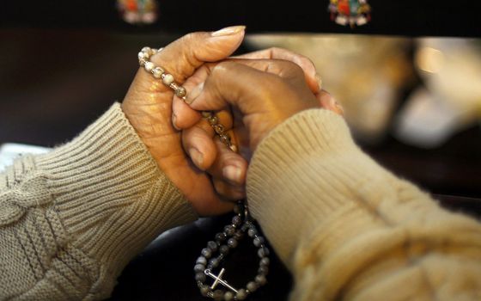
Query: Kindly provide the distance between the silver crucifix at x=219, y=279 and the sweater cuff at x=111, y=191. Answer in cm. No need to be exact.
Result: I get 10 cm.
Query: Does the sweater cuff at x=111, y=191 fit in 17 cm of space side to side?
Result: yes
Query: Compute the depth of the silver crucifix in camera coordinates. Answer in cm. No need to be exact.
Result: Approximately 53 cm.
